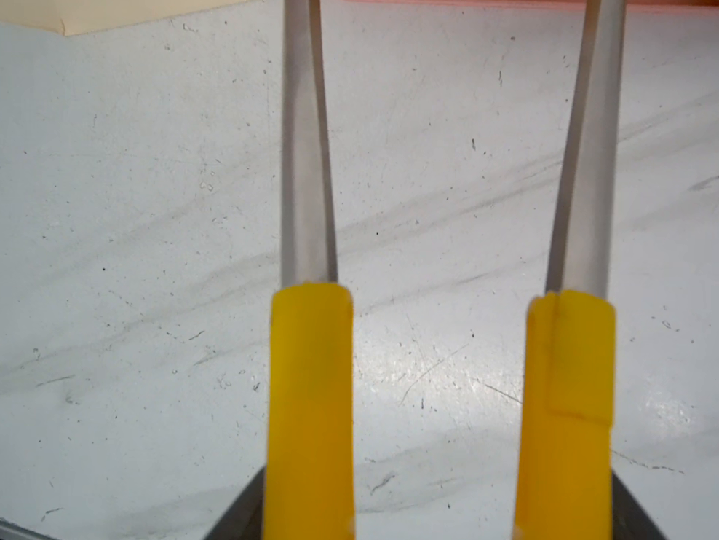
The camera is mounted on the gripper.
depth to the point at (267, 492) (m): 0.075
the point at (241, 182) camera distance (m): 0.293
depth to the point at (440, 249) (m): 0.250
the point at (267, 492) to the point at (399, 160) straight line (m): 0.194
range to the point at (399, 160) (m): 0.248
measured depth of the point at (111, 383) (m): 0.374
